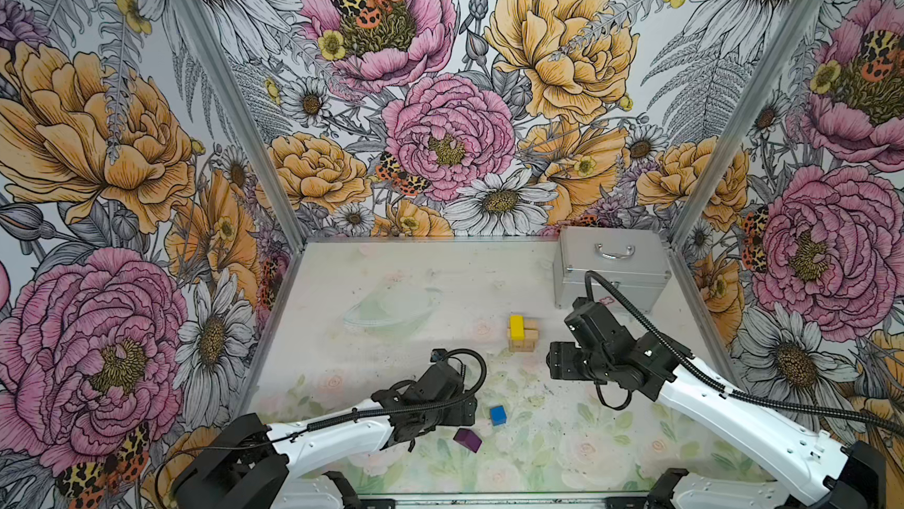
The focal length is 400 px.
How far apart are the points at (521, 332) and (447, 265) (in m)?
0.354
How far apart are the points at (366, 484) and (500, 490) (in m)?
0.269
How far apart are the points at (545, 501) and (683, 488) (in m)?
0.267
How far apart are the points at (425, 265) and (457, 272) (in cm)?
10.7
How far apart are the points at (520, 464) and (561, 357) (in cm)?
28.6
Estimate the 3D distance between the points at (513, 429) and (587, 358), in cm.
31.4
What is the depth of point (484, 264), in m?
1.194
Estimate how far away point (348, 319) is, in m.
1.062
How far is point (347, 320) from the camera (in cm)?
105.9
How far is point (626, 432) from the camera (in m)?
0.871
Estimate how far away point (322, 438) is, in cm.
50.2
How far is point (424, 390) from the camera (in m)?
0.670
